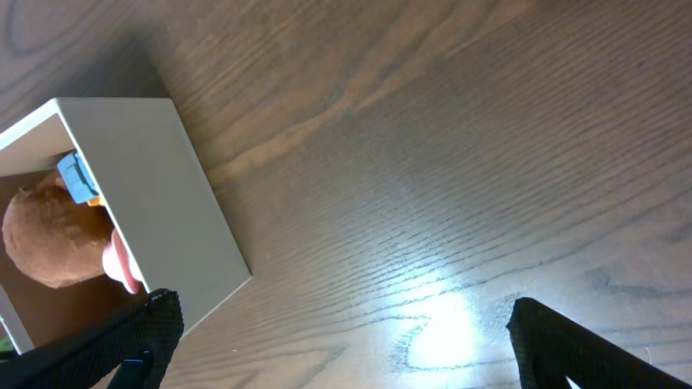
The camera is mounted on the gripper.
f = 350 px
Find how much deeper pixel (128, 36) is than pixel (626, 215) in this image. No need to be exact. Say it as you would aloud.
eighty-eight millimetres
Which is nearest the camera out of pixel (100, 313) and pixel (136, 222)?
pixel (136, 222)
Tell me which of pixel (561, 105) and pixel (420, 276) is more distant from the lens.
pixel (420, 276)
